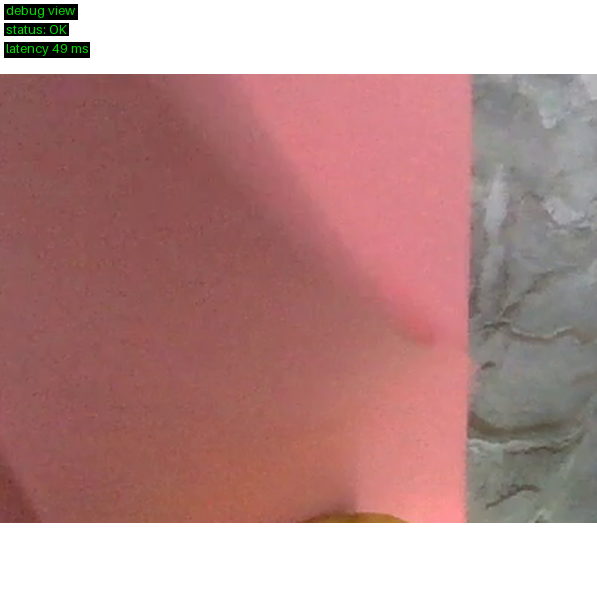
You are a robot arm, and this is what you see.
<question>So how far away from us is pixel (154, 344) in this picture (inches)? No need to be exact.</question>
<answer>3 inches</answer>
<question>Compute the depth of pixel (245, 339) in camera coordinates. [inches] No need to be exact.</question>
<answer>3 inches</answer>
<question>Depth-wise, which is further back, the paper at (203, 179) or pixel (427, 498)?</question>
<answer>pixel (427, 498)</answer>
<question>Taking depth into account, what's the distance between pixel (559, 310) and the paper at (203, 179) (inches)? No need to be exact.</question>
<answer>3 inches</answer>
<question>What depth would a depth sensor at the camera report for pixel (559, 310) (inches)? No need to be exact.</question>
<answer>5 inches</answer>
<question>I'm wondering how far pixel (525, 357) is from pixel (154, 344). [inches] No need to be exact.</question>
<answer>3 inches</answer>
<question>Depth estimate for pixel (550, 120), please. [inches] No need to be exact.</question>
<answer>4 inches</answer>
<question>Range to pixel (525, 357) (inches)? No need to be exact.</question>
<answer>5 inches</answer>
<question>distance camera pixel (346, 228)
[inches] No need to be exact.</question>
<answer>3 inches</answer>
